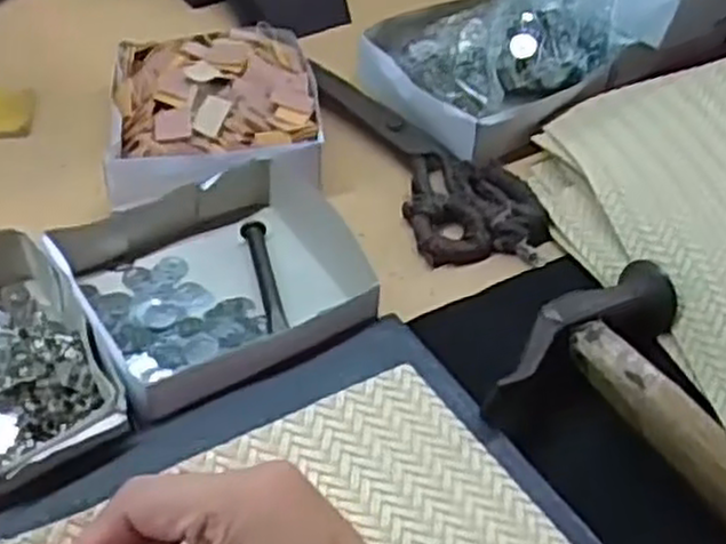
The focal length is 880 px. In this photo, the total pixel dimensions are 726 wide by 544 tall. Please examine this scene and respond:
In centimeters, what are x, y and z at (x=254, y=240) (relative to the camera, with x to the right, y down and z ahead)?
(-6.2, -1.8, 50.6)

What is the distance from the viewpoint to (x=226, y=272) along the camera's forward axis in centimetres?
49.9

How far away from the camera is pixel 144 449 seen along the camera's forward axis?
397 mm

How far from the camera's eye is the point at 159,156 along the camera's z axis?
51.4 centimetres

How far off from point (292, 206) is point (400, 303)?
0.297ft

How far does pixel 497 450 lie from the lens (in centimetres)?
40.2

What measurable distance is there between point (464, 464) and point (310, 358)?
0.299 feet

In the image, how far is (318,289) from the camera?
1.594 feet

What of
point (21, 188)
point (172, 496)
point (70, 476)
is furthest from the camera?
point (21, 188)

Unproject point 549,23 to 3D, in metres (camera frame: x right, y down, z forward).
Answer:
(0.128, -0.171, 0.608)

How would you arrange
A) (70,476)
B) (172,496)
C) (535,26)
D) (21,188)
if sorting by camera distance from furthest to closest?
(535,26) > (21,188) > (70,476) > (172,496)

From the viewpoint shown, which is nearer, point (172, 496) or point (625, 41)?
point (172, 496)

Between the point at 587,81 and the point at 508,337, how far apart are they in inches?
8.86

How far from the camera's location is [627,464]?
0.409m

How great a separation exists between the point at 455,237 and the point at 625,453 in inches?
6.60

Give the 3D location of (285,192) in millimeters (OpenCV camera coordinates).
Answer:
(-46, -47, 525)

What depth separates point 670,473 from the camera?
398 millimetres

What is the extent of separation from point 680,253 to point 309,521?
0.279 metres

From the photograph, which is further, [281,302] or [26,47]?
[26,47]

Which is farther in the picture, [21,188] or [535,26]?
[535,26]

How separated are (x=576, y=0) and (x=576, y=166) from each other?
0.155m

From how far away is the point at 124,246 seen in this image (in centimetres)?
49.3

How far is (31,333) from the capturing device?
0.455 m
